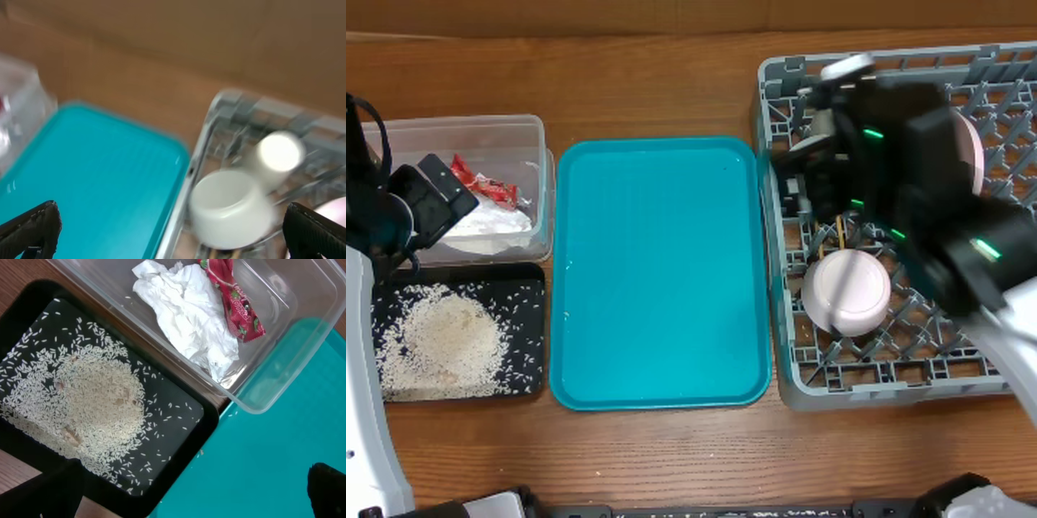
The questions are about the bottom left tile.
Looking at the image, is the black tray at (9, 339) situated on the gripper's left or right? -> The black tray at (9, 339)? left.
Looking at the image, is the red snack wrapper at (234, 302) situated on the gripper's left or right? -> The red snack wrapper at (234, 302)? right.
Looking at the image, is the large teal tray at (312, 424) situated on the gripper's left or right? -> The large teal tray at (312, 424)? right.
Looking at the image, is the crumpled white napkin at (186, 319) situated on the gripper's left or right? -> The crumpled white napkin at (186, 319)? left.
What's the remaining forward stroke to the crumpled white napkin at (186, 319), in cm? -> 23.1 centimetres or so.
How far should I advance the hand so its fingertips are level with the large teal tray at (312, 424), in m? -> Approximately 0.248 metres.
